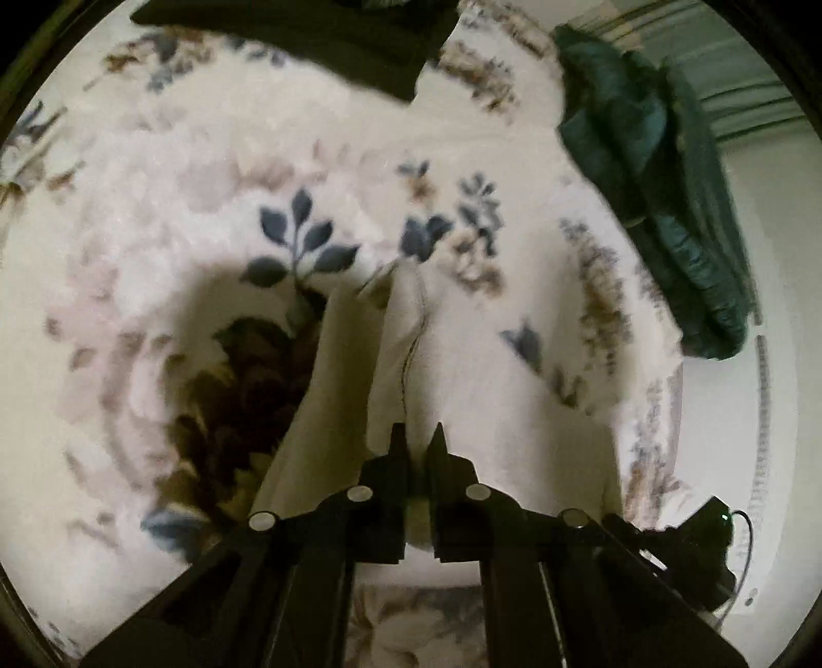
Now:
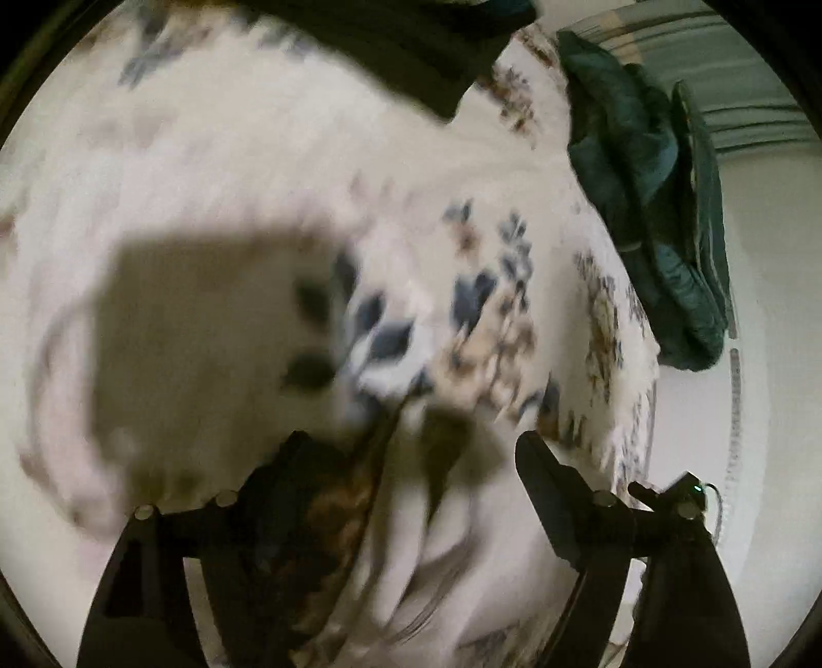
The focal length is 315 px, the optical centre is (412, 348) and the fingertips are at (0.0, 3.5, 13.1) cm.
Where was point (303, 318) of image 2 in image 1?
[263, 234]
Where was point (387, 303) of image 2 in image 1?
[335, 230]
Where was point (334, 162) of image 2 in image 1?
[298, 133]
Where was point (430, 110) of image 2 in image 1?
[390, 94]
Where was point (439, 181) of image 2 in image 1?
[395, 145]
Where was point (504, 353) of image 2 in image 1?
[462, 286]
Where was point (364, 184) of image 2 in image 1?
[323, 148]
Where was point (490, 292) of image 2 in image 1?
[446, 232]
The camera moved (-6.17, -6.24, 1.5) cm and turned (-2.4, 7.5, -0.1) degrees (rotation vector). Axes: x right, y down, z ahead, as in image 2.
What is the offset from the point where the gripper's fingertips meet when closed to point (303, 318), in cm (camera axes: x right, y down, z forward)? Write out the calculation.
Match in image 1: (263, 234)
Lens distortion: too large to triangulate
Depth by eye ≈ 13.5 cm
Right of the camera ≈ -4.9 cm
Down from the camera ≈ -1.3 cm
From the fingertips = (right, down, depth) − fingertips = (-4.9, -1.3, 13.5) − (0.0, 3.5, 13.1) = (-4.9, -4.8, 0.4) cm
Would the fingertips close on that exact spot? no
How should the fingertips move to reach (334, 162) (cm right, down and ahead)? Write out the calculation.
Match in image 1: (298, 133)
Lens distortion: too large to triangulate
Depth by eye ≈ 14.7 cm
Right of the camera ≈ -4.3 cm
Down from the camera ≈ -10.2 cm
From the fingertips = (right, down, depth) − fingertips = (-4.3, -10.2, 14.7) − (0.0, 3.5, 13.1) = (-4.3, -13.7, 1.6) cm
Would the fingertips close on that exact spot? no
